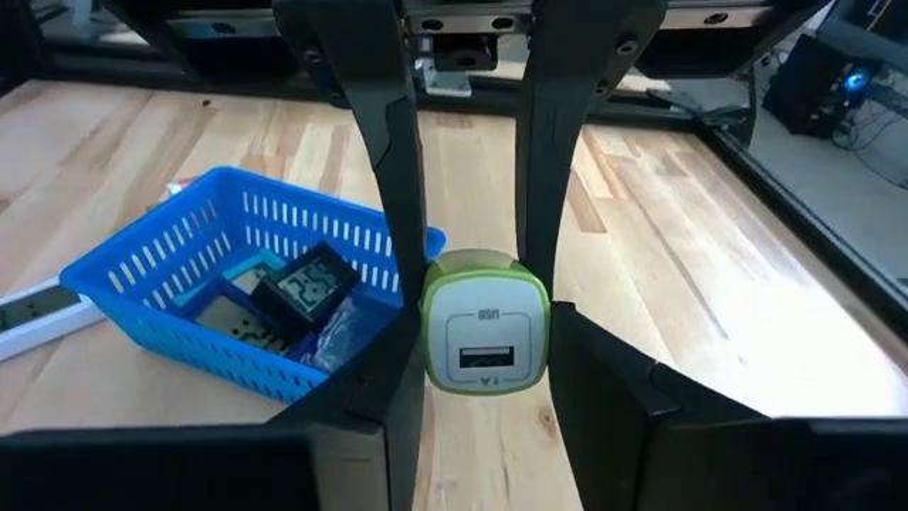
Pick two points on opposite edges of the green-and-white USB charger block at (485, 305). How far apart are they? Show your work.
Physical span ≈ 3.4 cm
Endpoints: (485, 250), (485, 393)
Span in the image = 393 - 250 = 143 px
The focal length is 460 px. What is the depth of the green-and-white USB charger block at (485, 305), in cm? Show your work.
Depth = focal length * physical span / span in the image = 460 * 3.4 / 143 = 10.9 cm
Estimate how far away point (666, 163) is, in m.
0.489
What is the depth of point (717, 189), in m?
0.460
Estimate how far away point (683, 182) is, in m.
0.464
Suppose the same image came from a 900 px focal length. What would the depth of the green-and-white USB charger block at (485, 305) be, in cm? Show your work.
Depth = focal length * physical span / span in the image = 900 * 3.4 / 143 = 21.4 cm
